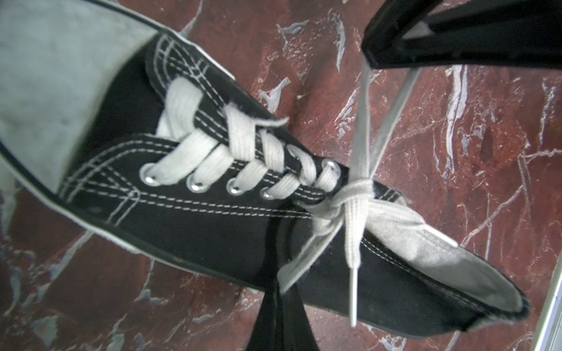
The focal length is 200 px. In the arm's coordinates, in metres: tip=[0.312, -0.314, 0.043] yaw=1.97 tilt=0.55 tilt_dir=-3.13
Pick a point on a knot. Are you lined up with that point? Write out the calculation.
Knot: pixel (354, 193)
Going straight down, the gripper lands at: (269, 262)
Error right in the picture ≈ 0.025 m
Error up in the picture ≈ 0.042 m
Picture right, in the arm's axes = (cos(yaw), sin(yaw)) = (cos(1.97), sin(1.97)) = (-0.389, 0.921)
Picture up, in the arm's axes = (-sin(yaw), cos(yaw)) = (-0.921, -0.389)
Move = error right * picture right + error up * picture up = 0.025 * (-0.389, 0.921) + 0.042 * (-0.921, -0.389) = (-0.048, 0.007) m
Goal = tip + move = (0.312, -0.314) + (-0.048, 0.007) = (0.264, -0.307) m
Length of the move = sqrt((-0.048)^2 + 0.007^2) = 0.049 m
Lined up (within 0.02 m)? 0.049 >= 0.02, so no
